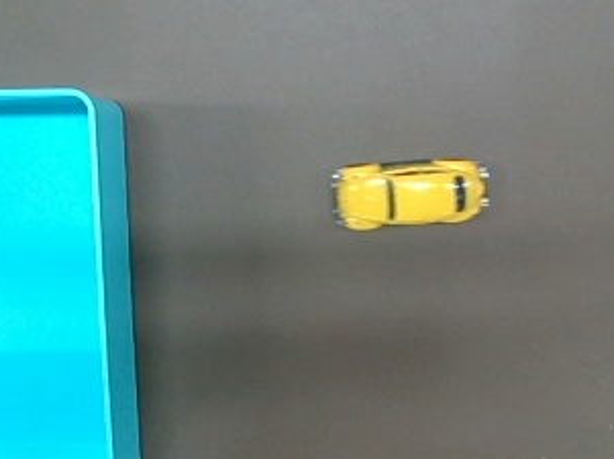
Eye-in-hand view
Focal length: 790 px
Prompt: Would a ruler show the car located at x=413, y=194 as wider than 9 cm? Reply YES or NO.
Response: NO.

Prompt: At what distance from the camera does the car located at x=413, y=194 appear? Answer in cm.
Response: 56 cm.

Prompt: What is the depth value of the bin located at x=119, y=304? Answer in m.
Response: 0.56 m.

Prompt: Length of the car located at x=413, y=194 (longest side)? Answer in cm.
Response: 11 cm.

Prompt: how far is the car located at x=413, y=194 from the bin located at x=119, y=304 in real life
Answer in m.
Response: 0.22 m.

